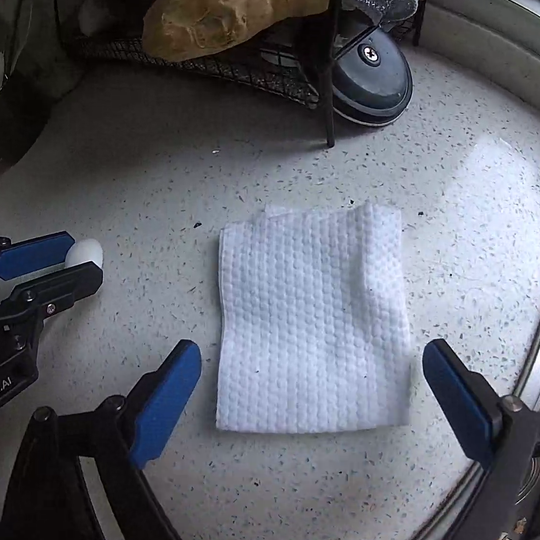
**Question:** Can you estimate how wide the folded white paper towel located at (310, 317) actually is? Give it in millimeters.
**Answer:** 79 mm.

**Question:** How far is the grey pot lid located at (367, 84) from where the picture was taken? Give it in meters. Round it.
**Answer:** 0.13 m.

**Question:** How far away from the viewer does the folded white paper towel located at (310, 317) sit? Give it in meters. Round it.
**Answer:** 0.12 m.

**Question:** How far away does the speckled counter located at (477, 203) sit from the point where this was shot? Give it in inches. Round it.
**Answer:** 5 in.

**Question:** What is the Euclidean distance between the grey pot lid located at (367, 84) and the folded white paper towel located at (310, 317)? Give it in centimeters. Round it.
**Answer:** 12 cm.

